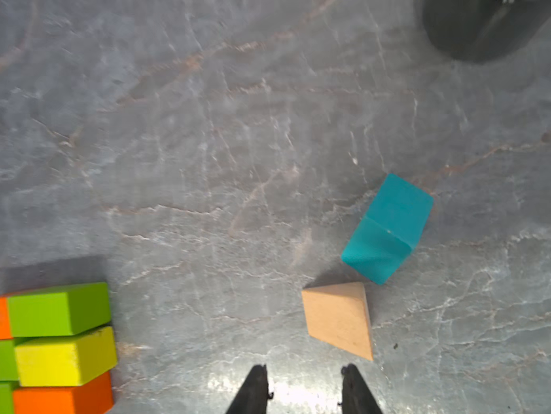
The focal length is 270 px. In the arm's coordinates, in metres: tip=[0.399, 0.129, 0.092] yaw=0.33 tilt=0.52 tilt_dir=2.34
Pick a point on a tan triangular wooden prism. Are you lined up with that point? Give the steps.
Tan triangular wooden prism: pixel (337, 315)
Where the gripper would land: (327, 323)
Gap right in the picture ≈ 0.006 m
Gap up in the picture ≈ 0.005 m
Picture right, in the arm's axes = (cos(yaw), sin(yaw)) = (cos(0.33), sin(0.33)) = (0.946, 0.324)
Picture up, in the arm's axes = (-sin(yaw), cos(yaw)) = (-0.324, 0.946)
Move = gap right · picture right + gap up · picture up = 0.006 · (0.946, 0.324) + 0.005 · (-0.324, 0.946) = (0.004, 0.007) m
Target = tip + move = (0.399, 0.129) + (0.004, 0.007) = (0.403, 0.136) m
Length of the move = √(0.004² + 0.007²) = 0.008 m
Lined up (within 0.02 m)? 0.008 < 0.02, so yes
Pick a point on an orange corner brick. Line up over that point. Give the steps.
Orange corner brick: pixel (57, 410)
Where the gripper would land: (327, 323)
Gap right in the picture ≈ -0.193 m
Gap up in the picture ≈ -0.069 m
Picture right, in the arm's axes = (cos(yaw), sin(yaw)) = (cos(0.33), sin(0.33)) = (0.946, 0.324)
Picture up, in the arm's axes = (-sin(yaw), cos(yaw)) = (-0.324, 0.946)
Move = gap right · picture right + gap up · picture up = -0.193 · (0.946, 0.324) + (-0.069) · (-0.324, 0.946) = (-0.160, -0.128) m
Target = tip + move = (0.399, 0.129) + (-0.160, -0.128) = (0.239, 0.001) m
Length of the move = √((-0.160)² + (-0.128)²) = 0.205 m
Lined up before the move (within 0.02 m)? 0.205 ≥ 0.02, so no
